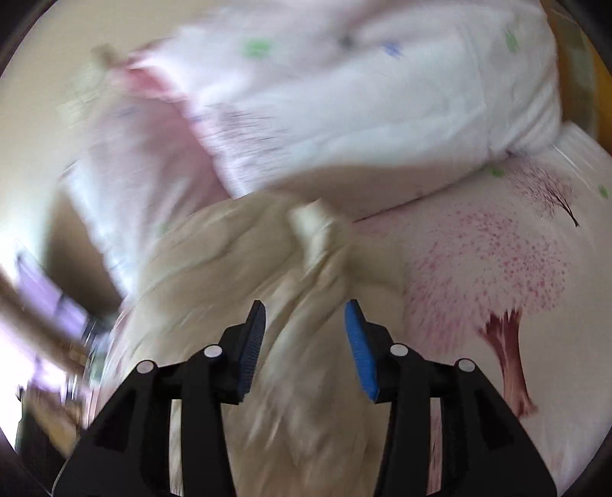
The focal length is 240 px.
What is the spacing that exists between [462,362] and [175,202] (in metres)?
0.346

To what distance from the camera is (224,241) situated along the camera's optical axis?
6.75 inches

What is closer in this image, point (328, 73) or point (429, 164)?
point (328, 73)

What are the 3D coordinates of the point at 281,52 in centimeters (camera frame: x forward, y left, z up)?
(17.0, 2.3, 19.5)

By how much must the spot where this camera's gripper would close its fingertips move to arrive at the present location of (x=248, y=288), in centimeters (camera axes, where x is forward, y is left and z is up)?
(2.5, 4.0, 1.0)

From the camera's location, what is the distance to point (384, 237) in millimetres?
255

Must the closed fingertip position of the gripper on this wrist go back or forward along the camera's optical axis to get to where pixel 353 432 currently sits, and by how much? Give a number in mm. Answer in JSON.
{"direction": "back", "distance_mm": 38}

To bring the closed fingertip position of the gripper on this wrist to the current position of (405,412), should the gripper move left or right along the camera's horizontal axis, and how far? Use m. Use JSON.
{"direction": "right", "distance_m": 0.026}

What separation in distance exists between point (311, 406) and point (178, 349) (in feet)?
0.320

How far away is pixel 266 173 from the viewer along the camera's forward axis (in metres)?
0.280

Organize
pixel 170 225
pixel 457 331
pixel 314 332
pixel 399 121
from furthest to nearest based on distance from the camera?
pixel 170 225, pixel 399 121, pixel 457 331, pixel 314 332

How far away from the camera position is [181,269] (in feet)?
0.557

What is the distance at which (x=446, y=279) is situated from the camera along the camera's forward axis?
0.187 m

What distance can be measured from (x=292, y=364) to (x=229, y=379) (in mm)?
57

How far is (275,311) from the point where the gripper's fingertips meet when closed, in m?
0.019

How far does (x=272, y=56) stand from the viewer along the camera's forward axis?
17.4cm

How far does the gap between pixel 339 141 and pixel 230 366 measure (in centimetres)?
22.8

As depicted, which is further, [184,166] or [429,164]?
[184,166]

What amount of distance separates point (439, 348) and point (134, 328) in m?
0.267

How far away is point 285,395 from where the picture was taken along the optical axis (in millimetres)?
108

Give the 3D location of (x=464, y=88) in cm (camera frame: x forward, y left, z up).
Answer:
(15.1, -15.8, 16.1)

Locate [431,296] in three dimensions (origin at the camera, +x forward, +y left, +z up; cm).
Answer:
(18.5, -11.3, -4.1)

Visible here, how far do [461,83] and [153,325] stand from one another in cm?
35.7

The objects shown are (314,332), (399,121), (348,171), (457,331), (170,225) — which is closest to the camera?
(314,332)

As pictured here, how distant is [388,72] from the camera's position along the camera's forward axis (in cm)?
16.2

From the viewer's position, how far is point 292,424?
9.8 cm
